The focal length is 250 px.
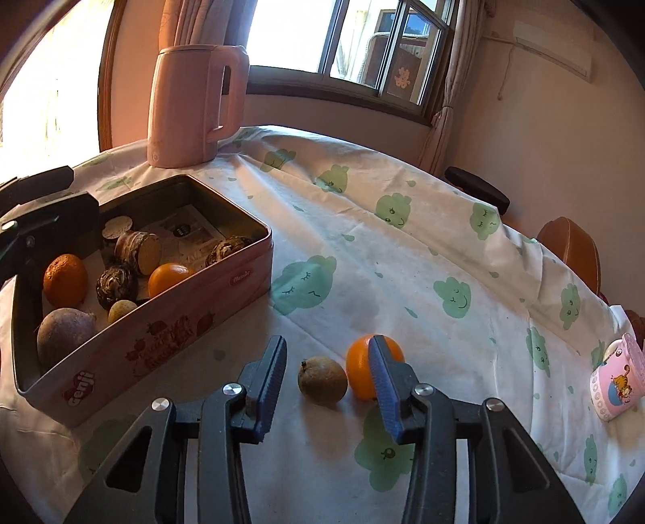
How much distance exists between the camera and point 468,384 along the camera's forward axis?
0.483 ft

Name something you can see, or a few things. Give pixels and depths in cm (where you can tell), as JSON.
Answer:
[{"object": "small brown-green fruit", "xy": [323, 379], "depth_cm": 11.8}, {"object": "pink tin", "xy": [161, 343], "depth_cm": 11.3}, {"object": "orange", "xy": [359, 363], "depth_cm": 12.7}, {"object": "pink mug", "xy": [617, 379]}]

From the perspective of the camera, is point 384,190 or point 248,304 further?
point 384,190

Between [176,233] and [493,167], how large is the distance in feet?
8.011

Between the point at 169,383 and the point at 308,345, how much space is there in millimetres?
91

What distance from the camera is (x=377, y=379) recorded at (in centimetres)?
9.7

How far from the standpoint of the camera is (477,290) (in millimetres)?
236

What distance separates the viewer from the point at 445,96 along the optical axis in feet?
4.889

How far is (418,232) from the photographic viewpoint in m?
0.278

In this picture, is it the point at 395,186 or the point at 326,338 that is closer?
the point at 326,338

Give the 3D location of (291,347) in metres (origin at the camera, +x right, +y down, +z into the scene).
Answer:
(-0.021, 0.044, 0.149)

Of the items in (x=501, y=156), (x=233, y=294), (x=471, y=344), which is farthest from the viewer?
(x=501, y=156)

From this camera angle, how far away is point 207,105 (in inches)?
11.12

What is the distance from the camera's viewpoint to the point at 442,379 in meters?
0.149

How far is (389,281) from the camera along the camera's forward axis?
214 millimetres

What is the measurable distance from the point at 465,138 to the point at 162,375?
8.501 ft

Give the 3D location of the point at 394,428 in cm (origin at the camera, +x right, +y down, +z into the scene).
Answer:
(2.2, 4.8, 6.6)

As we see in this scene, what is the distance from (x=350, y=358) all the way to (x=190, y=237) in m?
0.177
